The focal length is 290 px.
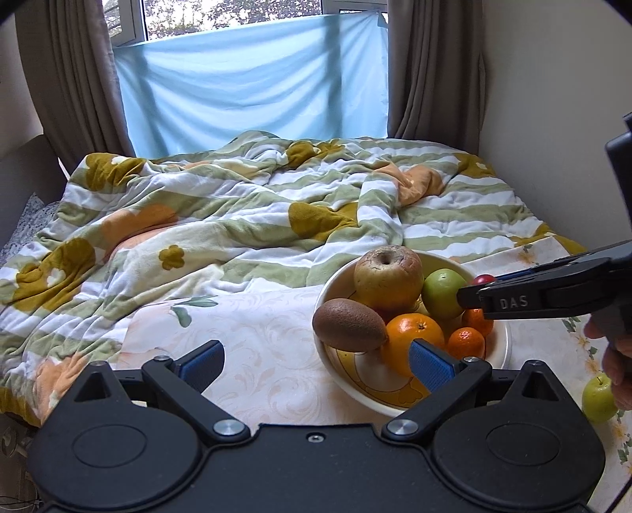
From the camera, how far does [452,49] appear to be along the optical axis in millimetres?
890

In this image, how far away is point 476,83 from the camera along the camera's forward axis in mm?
945

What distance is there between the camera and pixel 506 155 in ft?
3.152

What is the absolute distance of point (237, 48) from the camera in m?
0.982

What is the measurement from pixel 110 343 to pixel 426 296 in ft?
1.942

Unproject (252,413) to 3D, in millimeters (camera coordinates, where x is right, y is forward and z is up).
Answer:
(-56, 235, -121)

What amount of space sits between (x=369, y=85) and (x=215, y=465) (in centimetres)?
150.9

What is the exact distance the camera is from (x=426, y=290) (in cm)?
27.4

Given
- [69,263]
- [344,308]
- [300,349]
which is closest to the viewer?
[344,308]

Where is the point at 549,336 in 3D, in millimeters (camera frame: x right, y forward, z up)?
(275, 262, -71)

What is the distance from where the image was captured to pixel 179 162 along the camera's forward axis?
101.7 centimetres

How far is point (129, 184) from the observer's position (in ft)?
2.429

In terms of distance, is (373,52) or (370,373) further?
(373,52)

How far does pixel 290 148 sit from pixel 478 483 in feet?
3.666

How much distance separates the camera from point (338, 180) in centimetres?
87.3

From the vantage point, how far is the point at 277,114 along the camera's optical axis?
123.7 centimetres

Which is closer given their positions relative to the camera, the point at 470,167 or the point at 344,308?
the point at 344,308

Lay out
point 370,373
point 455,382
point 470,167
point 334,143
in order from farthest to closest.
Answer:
point 334,143 → point 470,167 → point 370,373 → point 455,382

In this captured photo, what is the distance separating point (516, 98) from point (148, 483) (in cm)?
131.2

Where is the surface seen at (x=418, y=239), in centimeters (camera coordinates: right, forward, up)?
(24.9, 68.2, 8.9)

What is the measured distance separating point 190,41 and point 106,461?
4.870 feet

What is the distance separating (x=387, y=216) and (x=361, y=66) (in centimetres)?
96.0
